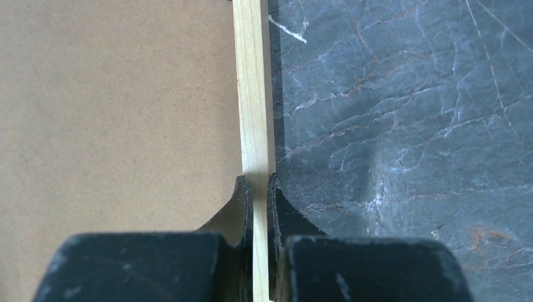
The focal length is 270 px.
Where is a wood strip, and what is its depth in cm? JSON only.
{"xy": [263, 157], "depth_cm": 14.3}
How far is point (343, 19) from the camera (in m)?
0.141
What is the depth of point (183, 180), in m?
0.175
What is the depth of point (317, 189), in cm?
15.4
